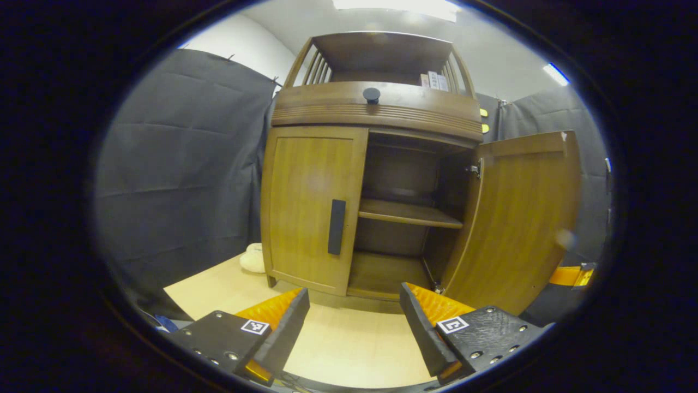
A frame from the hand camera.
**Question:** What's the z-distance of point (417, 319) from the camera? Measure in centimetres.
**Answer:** About 7.9 cm

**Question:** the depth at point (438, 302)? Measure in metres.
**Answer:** About 0.089 m

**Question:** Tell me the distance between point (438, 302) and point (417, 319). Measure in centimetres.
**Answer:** About 2.1 cm

